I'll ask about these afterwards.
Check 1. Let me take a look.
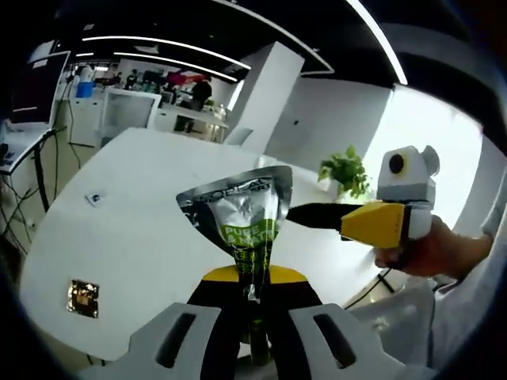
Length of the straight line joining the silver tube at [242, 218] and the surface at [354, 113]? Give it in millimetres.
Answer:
Approximately 3131 mm.
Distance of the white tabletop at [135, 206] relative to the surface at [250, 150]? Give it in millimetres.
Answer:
Approximately 2941 mm.
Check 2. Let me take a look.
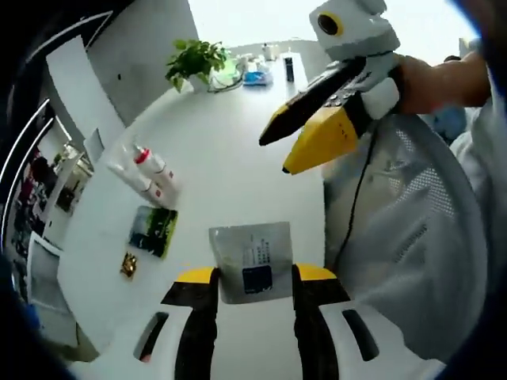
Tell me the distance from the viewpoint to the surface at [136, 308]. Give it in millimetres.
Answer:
Approximately 227 mm.
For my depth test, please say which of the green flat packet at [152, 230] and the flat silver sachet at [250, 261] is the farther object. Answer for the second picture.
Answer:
The green flat packet.
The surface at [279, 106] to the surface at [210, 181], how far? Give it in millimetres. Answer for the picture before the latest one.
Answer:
Approximately 2808 mm.
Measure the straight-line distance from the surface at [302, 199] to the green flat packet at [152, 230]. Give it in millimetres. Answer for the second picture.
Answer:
Approximately 343 mm.
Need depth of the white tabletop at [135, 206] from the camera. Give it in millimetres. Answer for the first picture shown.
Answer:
Approximately 330 mm.
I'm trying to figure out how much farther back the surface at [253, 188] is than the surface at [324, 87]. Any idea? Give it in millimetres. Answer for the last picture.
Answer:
Approximately 227 mm.
